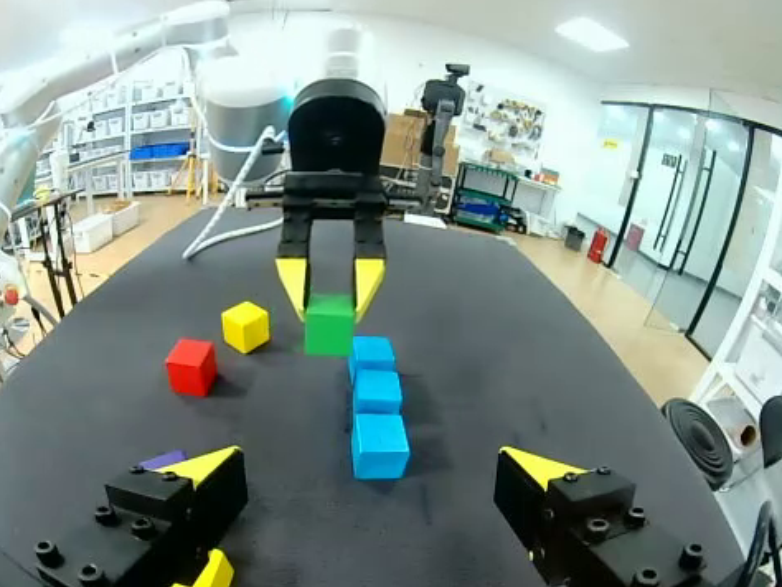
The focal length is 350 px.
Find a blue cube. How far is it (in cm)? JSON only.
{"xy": [378, 437], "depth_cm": 19.7}
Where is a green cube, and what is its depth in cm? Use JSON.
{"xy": [330, 310], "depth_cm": 21.0}
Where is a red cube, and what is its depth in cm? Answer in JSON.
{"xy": [192, 360], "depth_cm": 22.2}
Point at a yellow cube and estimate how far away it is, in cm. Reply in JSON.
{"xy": [246, 322], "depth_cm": 27.3}
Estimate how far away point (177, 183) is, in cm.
364.2
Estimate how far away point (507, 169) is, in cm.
407.1
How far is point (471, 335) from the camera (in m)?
0.37
